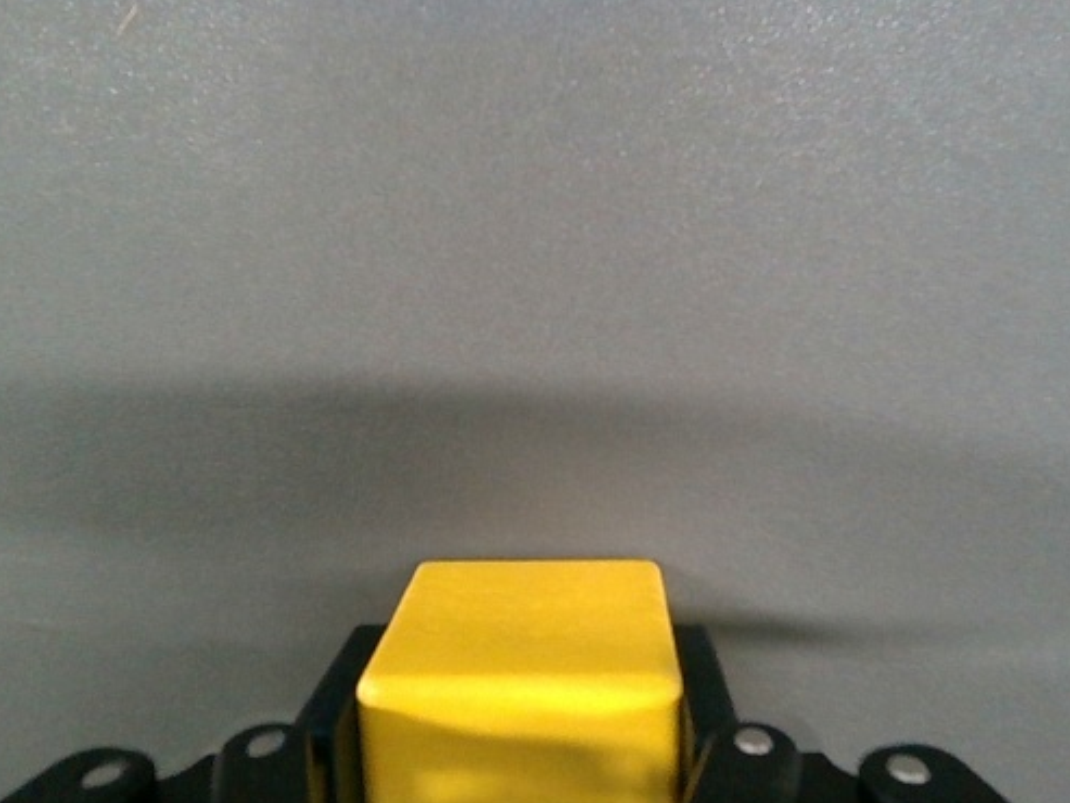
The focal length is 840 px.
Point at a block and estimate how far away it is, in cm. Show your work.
Position in the image: (519, 715)
Opposite edges: (361, 730), (684, 730)
Span in pixels = 684 - 361 = 323 px
Actual span ≈ 4.9 cm
Depth = focal length · actual span / span in pixels = 840 · 4.9 / 323 = 12.7 cm
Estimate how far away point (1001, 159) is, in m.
0.159
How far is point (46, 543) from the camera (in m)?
0.176
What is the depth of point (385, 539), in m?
0.174
